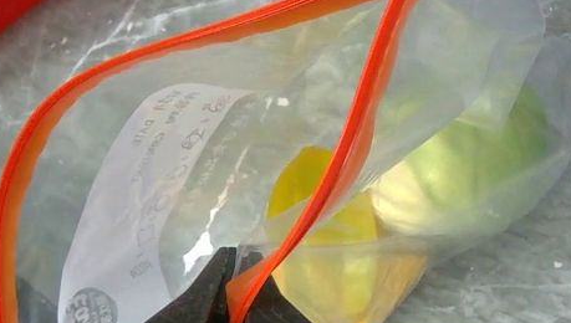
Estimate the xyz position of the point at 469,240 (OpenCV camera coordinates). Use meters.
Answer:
(0.111, 0.048, 0.328)

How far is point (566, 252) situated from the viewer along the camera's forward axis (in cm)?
32.1

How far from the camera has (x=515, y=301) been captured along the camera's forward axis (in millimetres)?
331

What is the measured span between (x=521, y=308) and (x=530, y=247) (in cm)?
3.8

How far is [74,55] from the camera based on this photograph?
1.464 feet

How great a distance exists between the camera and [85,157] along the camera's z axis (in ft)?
1.49

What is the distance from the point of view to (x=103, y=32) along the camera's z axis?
43.4cm

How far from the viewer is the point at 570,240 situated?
32.0cm

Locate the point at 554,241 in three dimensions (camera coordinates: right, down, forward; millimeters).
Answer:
(159, 48, 323)

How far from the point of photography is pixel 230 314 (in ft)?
0.32

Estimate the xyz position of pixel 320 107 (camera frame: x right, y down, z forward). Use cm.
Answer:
(2.3, -3.6, 37.4)

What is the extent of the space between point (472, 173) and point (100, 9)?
32.3 centimetres

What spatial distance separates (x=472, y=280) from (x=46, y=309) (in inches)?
14.08

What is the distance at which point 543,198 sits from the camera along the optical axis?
1.064 ft

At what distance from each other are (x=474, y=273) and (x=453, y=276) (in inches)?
0.50

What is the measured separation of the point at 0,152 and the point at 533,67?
1.425ft

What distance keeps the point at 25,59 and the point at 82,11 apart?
7.3 cm

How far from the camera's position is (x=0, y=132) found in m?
0.48
